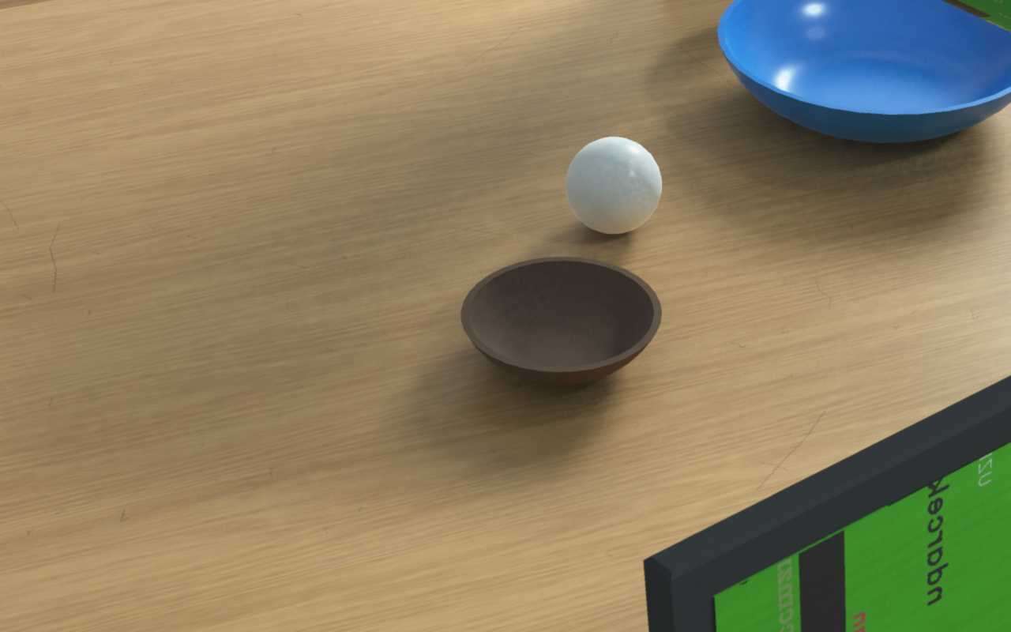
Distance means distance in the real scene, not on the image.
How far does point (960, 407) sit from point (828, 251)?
0.43 meters

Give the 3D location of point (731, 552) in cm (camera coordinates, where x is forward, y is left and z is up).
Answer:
(35.3, -4.0, -4.2)

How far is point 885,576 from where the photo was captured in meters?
0.38

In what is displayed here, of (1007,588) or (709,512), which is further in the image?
(709,512)

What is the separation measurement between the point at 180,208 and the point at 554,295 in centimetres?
18.1

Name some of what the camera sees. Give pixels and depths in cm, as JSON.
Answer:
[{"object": "bowl", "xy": [870, 65], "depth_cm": 92.8}]

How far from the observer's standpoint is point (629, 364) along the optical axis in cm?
74.7

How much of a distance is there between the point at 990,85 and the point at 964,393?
0.721 feet

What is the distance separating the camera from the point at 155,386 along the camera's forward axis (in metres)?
0.74

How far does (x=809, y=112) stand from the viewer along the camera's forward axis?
0.84m

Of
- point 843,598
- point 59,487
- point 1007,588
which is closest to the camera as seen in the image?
point 843,598

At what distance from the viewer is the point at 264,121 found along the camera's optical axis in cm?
90.8

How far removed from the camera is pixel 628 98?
36.08 inches

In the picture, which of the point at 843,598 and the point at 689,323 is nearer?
the point at 843,598

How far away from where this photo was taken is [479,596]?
2.117 ft

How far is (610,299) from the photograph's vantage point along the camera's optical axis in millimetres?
764

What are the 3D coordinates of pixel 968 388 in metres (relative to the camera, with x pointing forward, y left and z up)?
(0.729, -0.171, -0.027)

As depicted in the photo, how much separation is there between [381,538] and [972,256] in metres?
0.28
